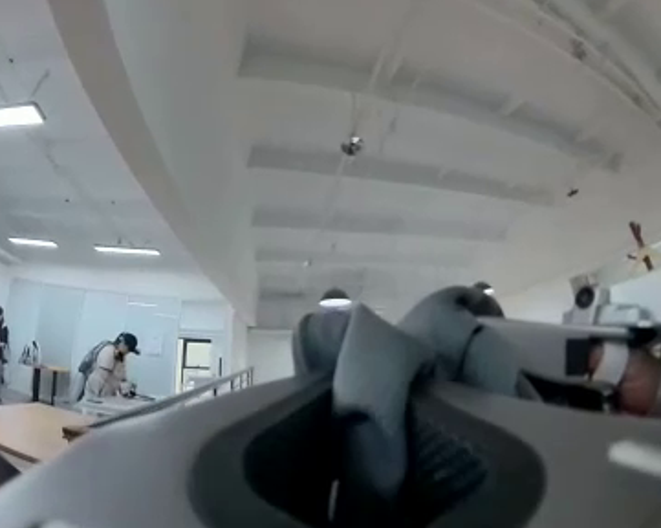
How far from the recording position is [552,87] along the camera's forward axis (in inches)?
88.54

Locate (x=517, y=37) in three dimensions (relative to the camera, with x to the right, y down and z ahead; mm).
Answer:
(1754, -2136, 1782)

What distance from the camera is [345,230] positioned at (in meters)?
5.48

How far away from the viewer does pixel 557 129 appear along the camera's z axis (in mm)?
2889

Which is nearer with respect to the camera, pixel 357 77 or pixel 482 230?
pixel 357 77

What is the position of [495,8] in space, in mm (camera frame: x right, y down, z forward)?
(1383, -2178, 1549)

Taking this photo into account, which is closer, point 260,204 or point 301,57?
point 301,57

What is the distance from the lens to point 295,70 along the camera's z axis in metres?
2.29

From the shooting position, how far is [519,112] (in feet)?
8.92

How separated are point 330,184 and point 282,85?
2138 mm

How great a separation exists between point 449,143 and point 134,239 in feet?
20.78

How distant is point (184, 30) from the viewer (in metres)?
1.06

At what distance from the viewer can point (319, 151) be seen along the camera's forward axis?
3.71 metres

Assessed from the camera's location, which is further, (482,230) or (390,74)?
(482,230)

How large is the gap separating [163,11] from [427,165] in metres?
3.93

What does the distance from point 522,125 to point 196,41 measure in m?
3.74

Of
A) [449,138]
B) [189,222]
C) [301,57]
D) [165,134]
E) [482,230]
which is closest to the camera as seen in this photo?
[165,134]

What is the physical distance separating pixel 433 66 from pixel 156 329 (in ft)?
21.12

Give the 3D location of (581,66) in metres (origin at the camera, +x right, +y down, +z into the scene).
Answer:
(2.744, -2.126, 1.884)

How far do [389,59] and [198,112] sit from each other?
184.6cm

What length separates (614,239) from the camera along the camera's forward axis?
4.90m

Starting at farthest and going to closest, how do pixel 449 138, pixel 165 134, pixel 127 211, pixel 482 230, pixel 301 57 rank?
pixel 482 230, pixel 127 211, pixel 449 138, pixel 301 57, pixel 165 134

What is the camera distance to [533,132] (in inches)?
115.24
